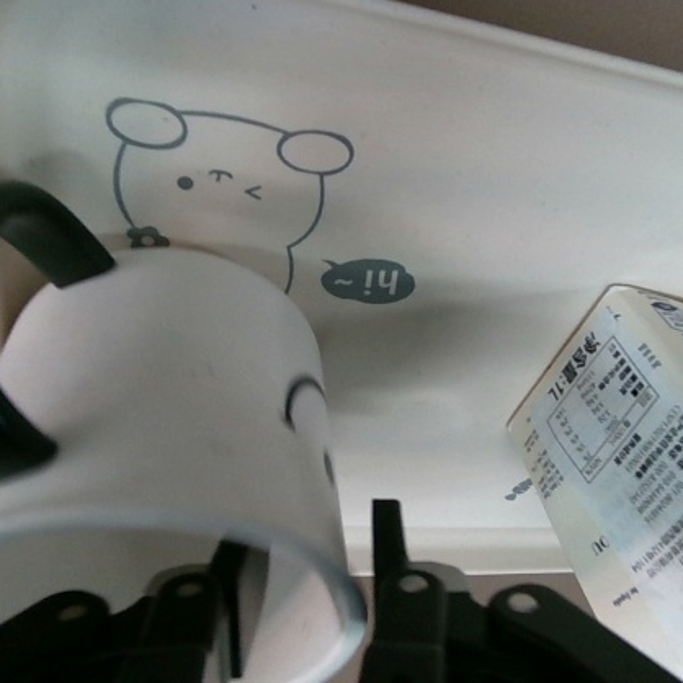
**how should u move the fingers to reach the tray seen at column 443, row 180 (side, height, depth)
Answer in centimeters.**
3.3 cm right, then 9.3 cm up, then 1.4 cm forward.

